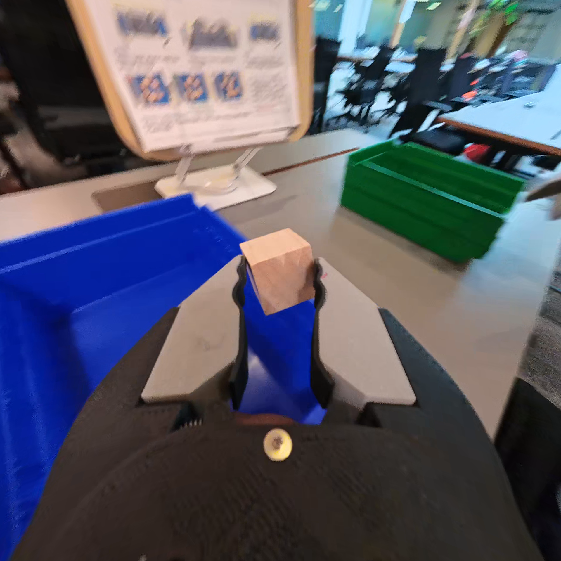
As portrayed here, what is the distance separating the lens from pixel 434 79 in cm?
194.5

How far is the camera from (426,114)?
1.93m

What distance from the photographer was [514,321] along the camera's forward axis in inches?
13.39

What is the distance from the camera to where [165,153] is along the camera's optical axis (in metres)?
0.33

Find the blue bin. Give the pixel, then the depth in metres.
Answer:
(91, 267), 0.271 metres

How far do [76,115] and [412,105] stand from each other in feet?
7.63

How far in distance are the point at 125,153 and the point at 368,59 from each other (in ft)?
11.00

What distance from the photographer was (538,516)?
303 mm

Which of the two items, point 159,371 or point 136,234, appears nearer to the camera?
point 159,371

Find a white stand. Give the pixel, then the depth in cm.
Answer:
[212, 182], 52.7 cm

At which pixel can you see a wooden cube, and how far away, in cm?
(280, 273), 14.2 cm

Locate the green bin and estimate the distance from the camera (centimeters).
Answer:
[425, 194], 39.1 centimeters

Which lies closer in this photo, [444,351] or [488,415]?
[488,415]

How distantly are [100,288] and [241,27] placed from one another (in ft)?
1.34

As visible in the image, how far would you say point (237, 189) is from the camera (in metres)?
0.53

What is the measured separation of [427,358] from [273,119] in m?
0.46

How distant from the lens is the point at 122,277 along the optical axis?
30.2 centimetres

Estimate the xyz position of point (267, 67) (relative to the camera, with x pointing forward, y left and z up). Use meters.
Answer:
(0.377, 0.021, 0.342)

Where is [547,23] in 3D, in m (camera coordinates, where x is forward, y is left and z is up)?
(4.182, -4.753, 4.566)

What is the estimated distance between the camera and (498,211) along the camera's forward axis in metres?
0.48

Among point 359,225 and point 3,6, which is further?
point 3,6
